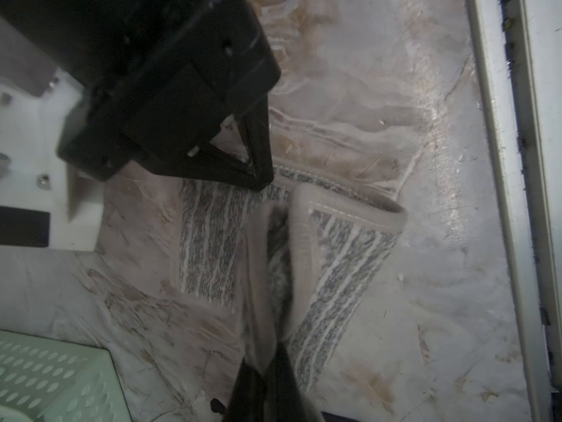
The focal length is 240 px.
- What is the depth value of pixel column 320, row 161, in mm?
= 161
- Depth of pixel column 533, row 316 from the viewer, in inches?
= 6.5
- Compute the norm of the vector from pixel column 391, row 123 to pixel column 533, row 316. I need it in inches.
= 6.0
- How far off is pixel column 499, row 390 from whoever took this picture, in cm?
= 18.2
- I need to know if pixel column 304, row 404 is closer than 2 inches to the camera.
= no
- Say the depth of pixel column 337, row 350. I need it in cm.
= 19.7
